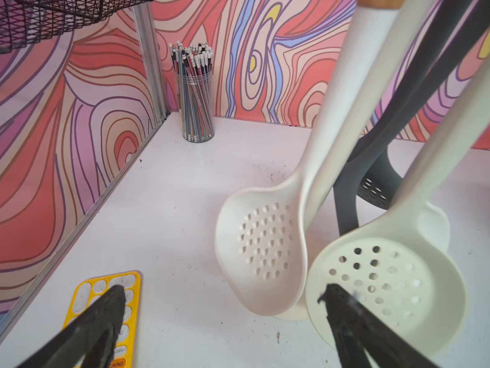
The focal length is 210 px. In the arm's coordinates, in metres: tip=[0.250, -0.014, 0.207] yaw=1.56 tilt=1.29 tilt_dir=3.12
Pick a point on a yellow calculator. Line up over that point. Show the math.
Yellow calculator: pixel (95, 286)
Where the gripper would land: (216, 366)
Offset right in the picture ≈ -0.166 m
Offset up in the picture ≈ 0.076 m
Picture right, in the arm's axes = (cos(yaw), sin(yaw)) = (cos(1.56), sin(1.56)) = (0.011, 1.000)
Picture up, in the arm's axes = (-sin(yaw), cos(yaw)) = (-1.000, 0.011)
Move = offset right × picture right + offset up × picture up = -0.166 × (0.011, 1.000) + 0.076 × (-1.000, 0.011) = (-0.078, -0.165) m
Target = tip + move = (0.250, -0.014) + (-0.078, -0.165) = (0.172, -0.179) m
Length of the move = √((-0.078)² + (-0.165)²) = 0.183 m
Lined up already (within 0.02 m)? 0.183 ≥ 0.02, so no
